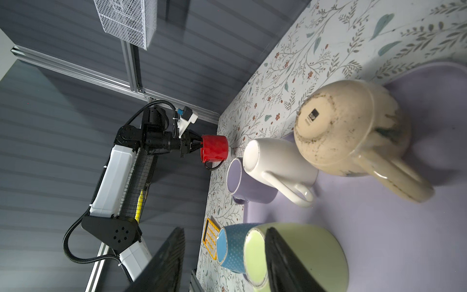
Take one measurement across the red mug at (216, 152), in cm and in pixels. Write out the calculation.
True size: about 9.0 cm
Edge pixels: (200, 152), (228, 153)
Apparent size = sqrt((228 - 200)^2 + (153 - 152)^2) = 28 px
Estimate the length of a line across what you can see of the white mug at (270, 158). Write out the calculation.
True size: about 11.9 cm
Edge pixels: (247, 144), (312, 184)
Apparent size = sqrt((312 - 247)^2 + (184 - 144)^2) = 76 px
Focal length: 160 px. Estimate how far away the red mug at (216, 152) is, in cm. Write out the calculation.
Depth = focal length * true size / apparent size = 160 * 9.0 / 28 = 51.4 cm
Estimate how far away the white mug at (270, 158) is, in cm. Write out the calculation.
Depth = focal length * true size / apparent size = 160 * 11.9 / 76 = 25.1 cm
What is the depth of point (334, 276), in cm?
18.5
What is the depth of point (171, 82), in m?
0.784
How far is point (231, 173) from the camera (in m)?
0.364
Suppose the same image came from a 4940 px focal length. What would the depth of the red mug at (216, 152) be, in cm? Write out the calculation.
Depth = focal length * true size / apparent size = 4940 * 9.0 / 28 = 1587.9 cm
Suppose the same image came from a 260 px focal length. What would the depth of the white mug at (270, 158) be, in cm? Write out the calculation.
Depth = focal length * true size / apparent size = 260 * 11.9 / 76 = 40.7 cm
